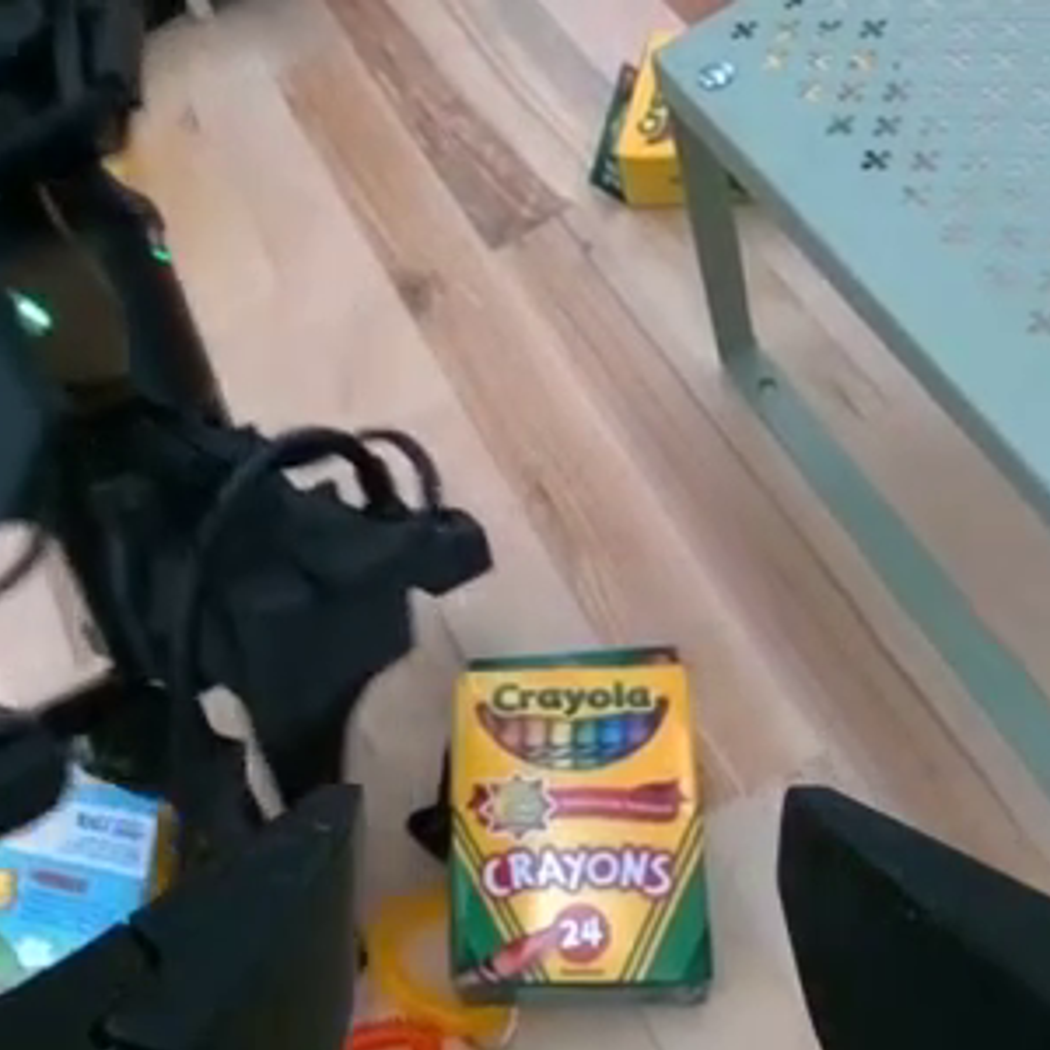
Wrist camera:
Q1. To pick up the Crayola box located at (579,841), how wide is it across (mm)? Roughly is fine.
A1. Just about 71 mm.

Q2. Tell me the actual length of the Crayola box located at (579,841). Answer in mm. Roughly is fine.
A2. It's about 102 mm long.

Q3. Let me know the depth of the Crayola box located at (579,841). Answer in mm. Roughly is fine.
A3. Around 327 mm.

